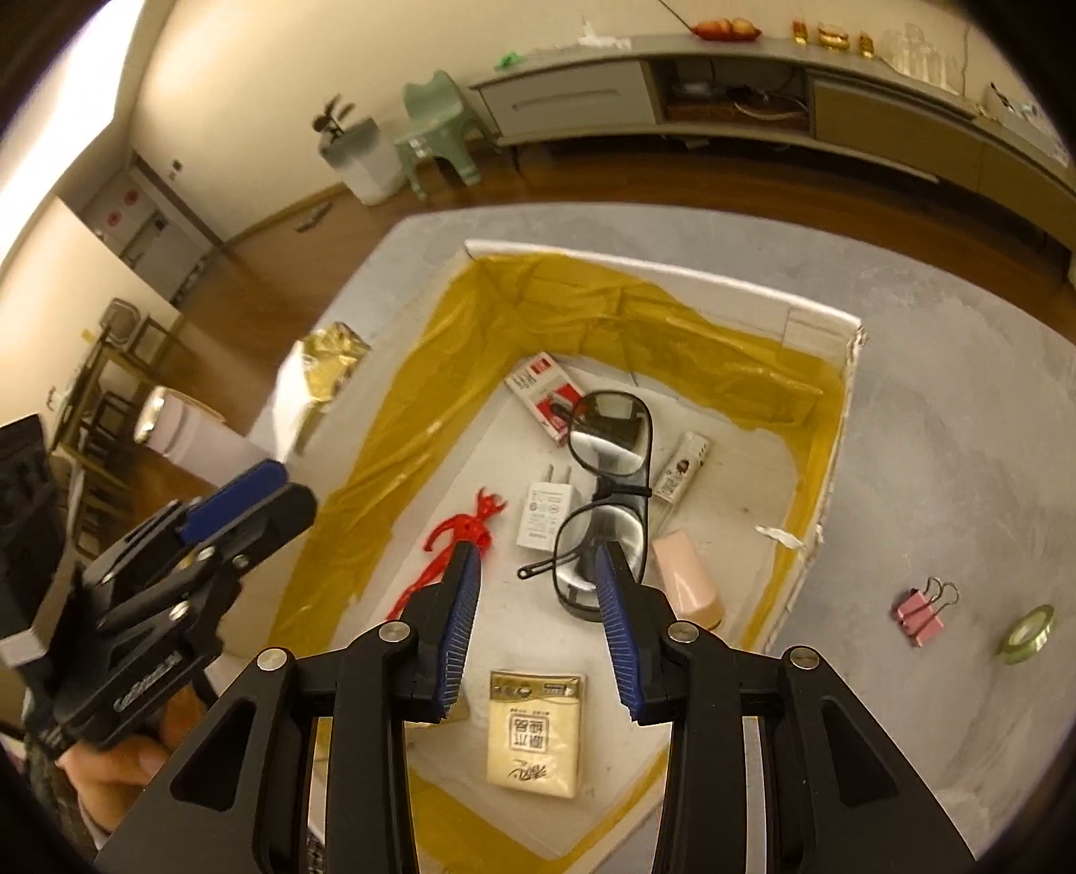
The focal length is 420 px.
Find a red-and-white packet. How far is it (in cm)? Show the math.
Location: (547, 397)
Opposite edges: (530, 413), (570, 376)
Apparent span = sqrt((570 - 530)**2 + (413 - 376)**2) = 54 px
Actual span ~ 3.8 cm
Depth = focal length * actual span / apparent span = 420 * 3.8 / 54 = 29.6 cm
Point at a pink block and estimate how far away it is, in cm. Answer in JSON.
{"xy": [690, 582], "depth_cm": 17.9}
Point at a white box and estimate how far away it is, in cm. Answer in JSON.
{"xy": [824, 311], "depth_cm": 12.7}
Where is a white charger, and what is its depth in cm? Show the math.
Location: (547, 516)
Opposite edges: (525, 500), (570, 513)
Apparent span = sqrt((570 - 525)**2 + (513 - 500)**2) = 47 px
Actual span ~ 2.9 cm
Depth = focal length * actual span / apparent span = 420 * 2.9 / 47 = 25.9 cm
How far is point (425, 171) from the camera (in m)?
1.795
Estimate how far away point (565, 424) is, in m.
0.273
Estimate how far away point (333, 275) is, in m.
1.655
